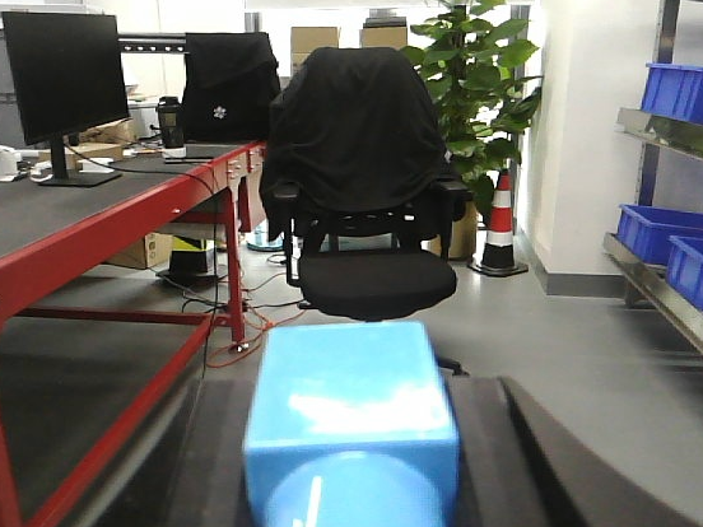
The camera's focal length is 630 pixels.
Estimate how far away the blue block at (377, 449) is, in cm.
8.4
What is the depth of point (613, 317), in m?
2.634
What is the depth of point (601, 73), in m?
2.587
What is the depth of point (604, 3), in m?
2.512
